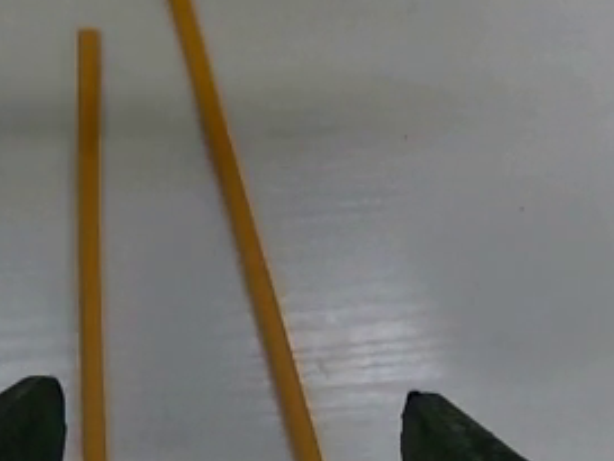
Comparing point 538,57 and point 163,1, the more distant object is point 538,57.
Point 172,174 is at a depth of 208 millimetres.
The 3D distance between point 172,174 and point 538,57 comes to 98 millimetres.
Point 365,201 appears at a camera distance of 226 millimetres.
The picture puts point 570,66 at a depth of 234 millimetres.
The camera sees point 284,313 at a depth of 227 millimetres.
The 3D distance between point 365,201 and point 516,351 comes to 68 millimetres.
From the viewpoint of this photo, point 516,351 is 254 millimetres away.
